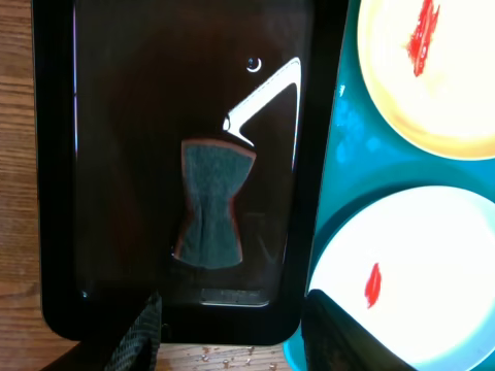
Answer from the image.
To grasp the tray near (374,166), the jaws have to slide right.
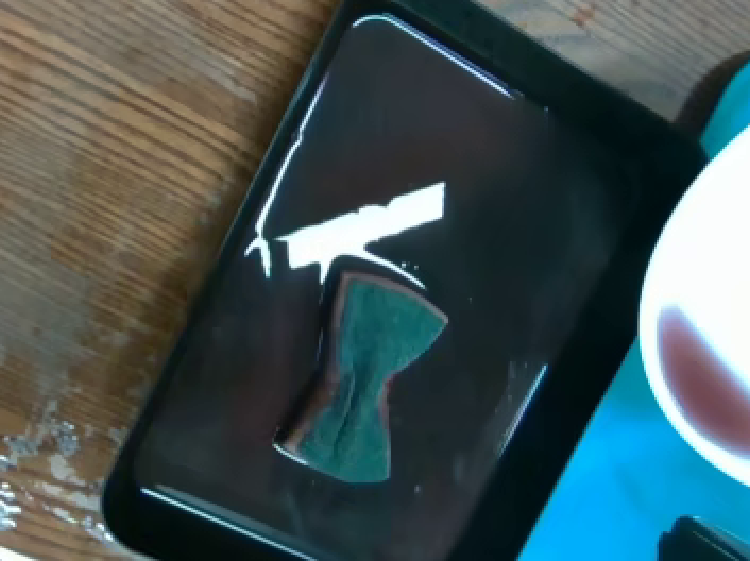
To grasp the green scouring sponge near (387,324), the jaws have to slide right.
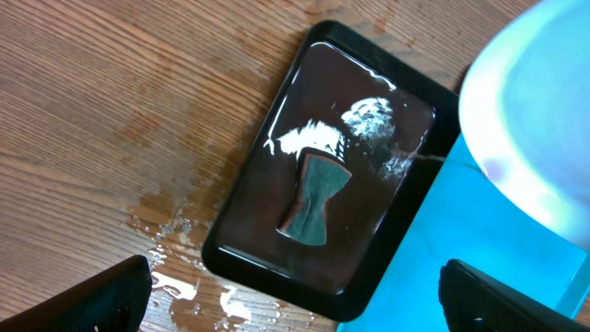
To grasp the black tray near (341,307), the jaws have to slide right.
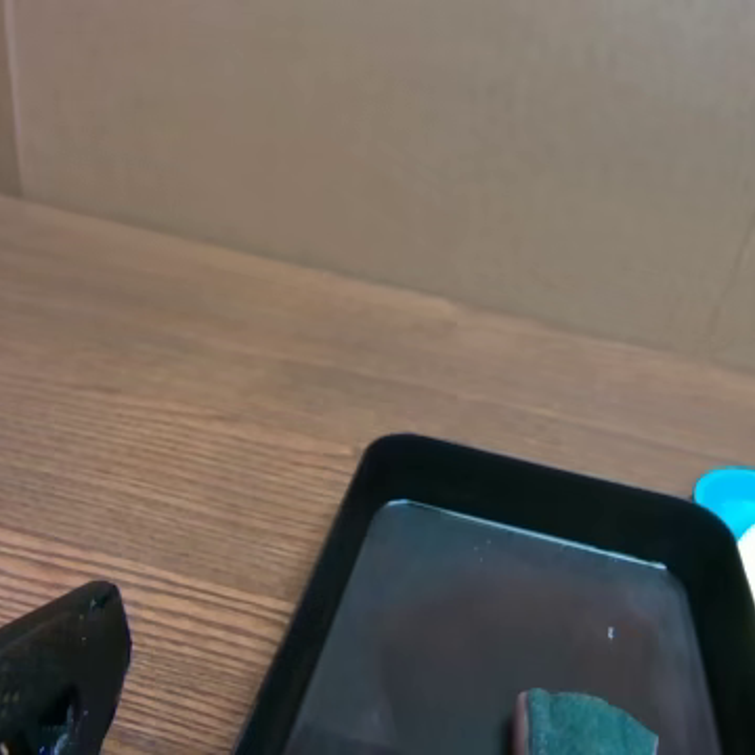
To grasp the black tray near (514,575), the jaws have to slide right.
